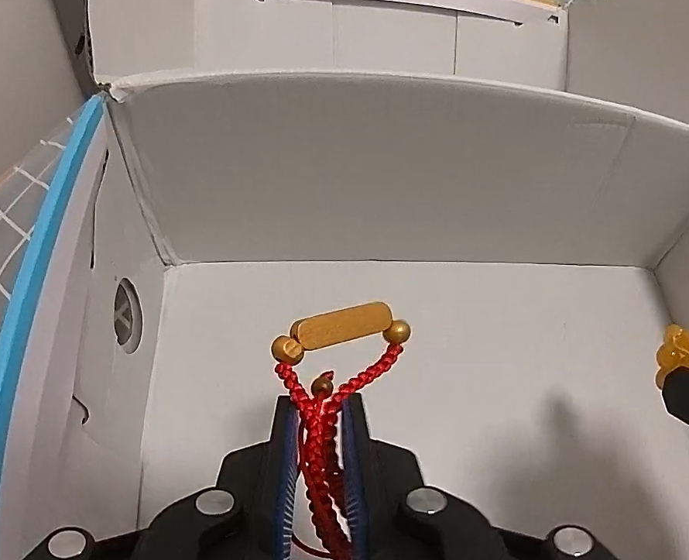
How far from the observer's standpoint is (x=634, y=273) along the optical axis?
0.287 m

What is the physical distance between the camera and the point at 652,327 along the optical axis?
26.2 centimetres

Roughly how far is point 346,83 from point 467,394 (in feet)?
0.514

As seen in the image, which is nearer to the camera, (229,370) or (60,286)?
(60,286)

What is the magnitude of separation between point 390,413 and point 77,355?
0.472 ft

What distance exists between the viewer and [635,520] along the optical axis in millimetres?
192

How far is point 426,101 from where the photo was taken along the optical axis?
18.3 centimetres

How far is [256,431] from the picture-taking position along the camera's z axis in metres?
0.210

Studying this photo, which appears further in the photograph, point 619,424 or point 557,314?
point 557,314

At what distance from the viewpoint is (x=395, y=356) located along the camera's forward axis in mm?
135

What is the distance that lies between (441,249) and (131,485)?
19.8 cm

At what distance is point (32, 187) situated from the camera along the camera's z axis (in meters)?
0.289

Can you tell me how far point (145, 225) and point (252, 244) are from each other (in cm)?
5.7

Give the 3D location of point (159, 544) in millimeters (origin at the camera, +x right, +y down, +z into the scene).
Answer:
(-29, 42, 63)

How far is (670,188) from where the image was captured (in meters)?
0.225

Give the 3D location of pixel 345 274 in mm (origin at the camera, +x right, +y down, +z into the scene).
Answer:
(1, -3, 263)

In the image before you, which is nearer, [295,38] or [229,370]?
[229,370]
